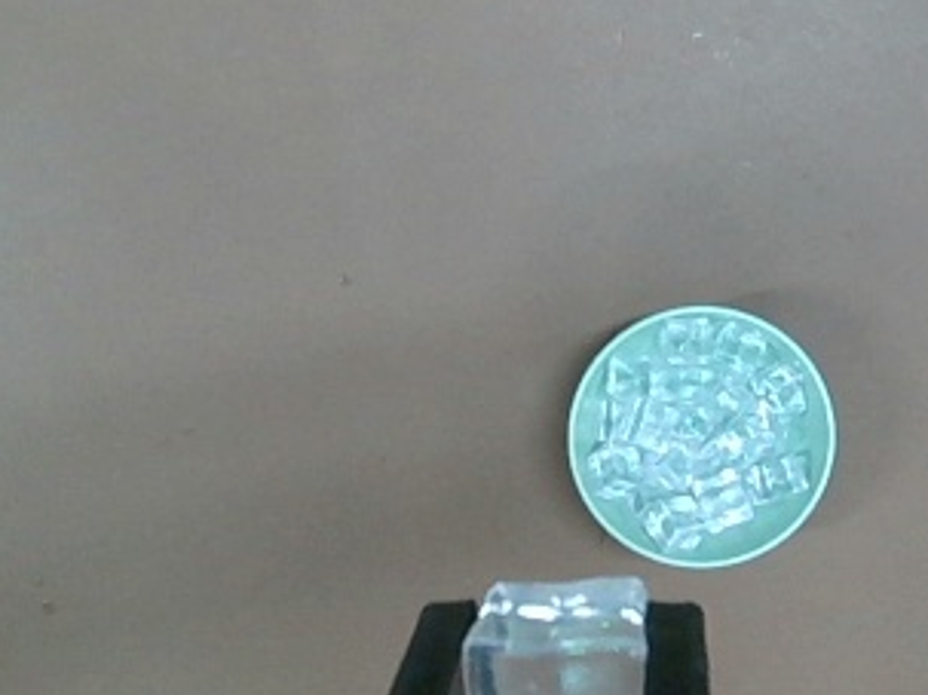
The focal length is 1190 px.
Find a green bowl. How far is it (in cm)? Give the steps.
Pixel: (592, 387)
Edges: (568, 437), (834, 437)
Apparent size = 834 - 568 = 266 px
True size ≈ 13.5 cm
Distance from the camera = focal length · true size / apparent size = 1190 · 13.5 / 266 = 60.4 cm
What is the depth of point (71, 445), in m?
0.646
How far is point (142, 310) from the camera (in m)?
0.640
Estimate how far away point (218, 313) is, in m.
0.640
